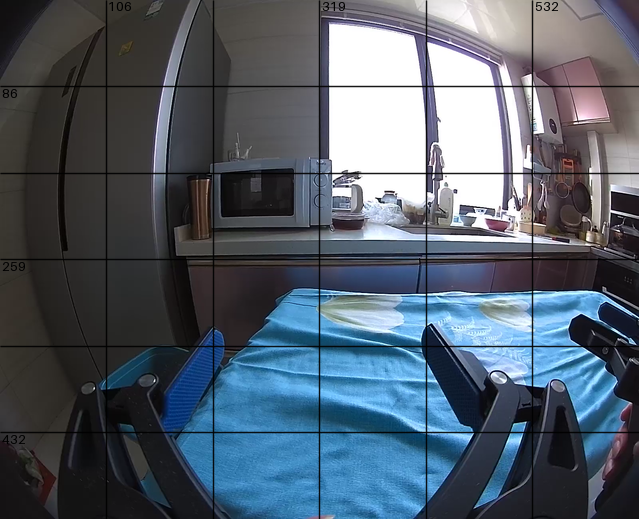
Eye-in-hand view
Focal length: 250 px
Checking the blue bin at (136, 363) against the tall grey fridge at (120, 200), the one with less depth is the blue bin.
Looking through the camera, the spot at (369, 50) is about one thousand one hundred twenty-six millimetres away.
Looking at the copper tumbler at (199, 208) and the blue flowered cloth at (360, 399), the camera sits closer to the blue flowered cloth.
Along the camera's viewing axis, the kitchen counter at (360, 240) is seven hundred three millimetres out.
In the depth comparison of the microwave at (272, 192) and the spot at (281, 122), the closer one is the microwave at (272, 192).
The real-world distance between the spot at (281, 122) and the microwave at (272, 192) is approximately five hundred forty-two millimetres.
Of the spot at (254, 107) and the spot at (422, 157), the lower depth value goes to the spot at (254, 107).
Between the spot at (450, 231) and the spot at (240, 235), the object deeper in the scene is the spot at (450, 231).
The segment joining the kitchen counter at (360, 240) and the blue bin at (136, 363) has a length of six hundred thirty-three millimetres.
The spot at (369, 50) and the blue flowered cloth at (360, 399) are one thousand seven hundred thirty-seven millimetres apart.
